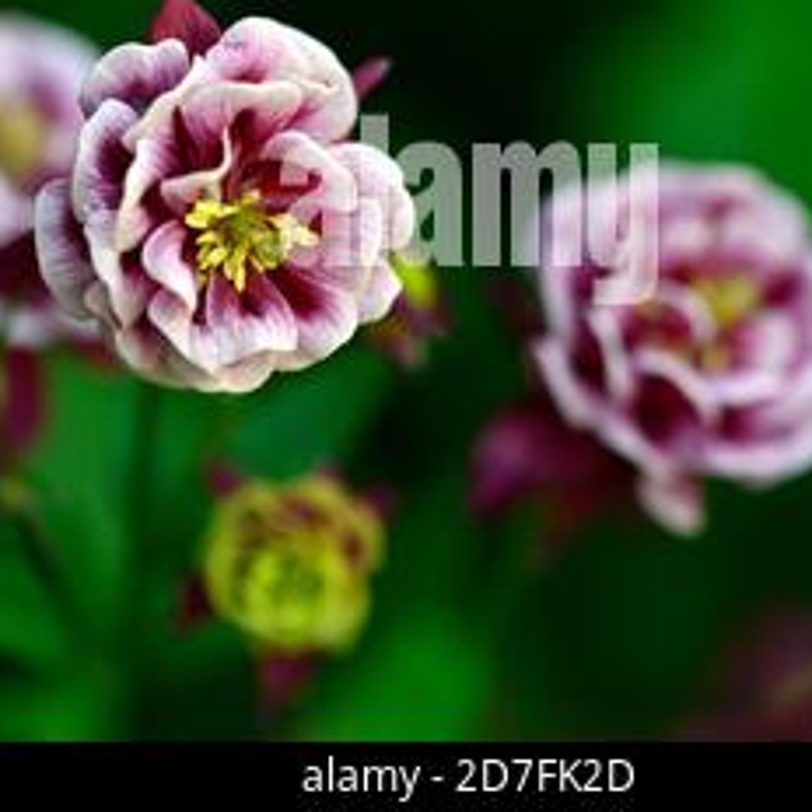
Q: checking depth order, point x=652, y=432 or the white and maroon petal at x=295, y=68 nearer the camera?
A: white and maroon petal at x=295, y=68
Q: What's the range from the camera to point x=778, y=404 (cm)? Roughly is fine.
A: 55
Q: How far away does point x=547, y=372 sit from the point where this was shot (cm)? Roughly is fine.
A: 54
